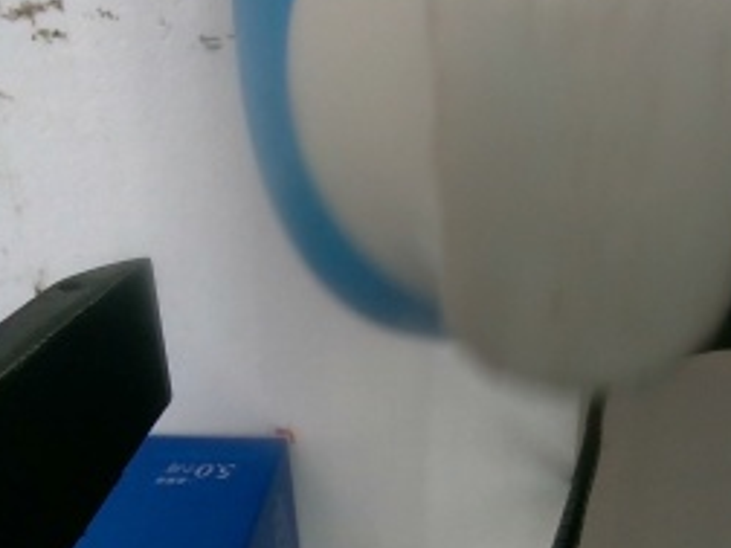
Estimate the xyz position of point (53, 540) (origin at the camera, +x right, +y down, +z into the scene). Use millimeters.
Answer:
(-36, 31, 77)

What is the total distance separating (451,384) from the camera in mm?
299

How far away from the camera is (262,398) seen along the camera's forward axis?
1.022ft

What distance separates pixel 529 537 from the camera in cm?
32.3

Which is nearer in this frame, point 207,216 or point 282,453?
point 207,216

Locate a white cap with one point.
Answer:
(549,129)

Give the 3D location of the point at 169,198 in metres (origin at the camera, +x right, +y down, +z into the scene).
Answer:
(-0.086, -0.034, 0.283)

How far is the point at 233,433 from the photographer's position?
1.049 ft

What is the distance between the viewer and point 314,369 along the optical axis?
0.30 metres

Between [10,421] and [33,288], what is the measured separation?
0.866 feet

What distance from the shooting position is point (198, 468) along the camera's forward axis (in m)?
0.30

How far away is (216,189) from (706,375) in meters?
0.87

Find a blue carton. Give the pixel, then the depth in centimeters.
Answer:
[178, 520], 26.5 centimeters

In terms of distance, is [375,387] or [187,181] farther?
[375,387]

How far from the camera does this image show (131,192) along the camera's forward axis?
0.28m

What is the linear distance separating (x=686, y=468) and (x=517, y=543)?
793 millimetres

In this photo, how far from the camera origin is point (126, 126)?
27.5 centimetres

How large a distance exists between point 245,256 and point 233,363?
2.16 inches

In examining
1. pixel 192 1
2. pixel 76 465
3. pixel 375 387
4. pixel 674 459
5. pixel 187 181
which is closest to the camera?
pixel 76 465
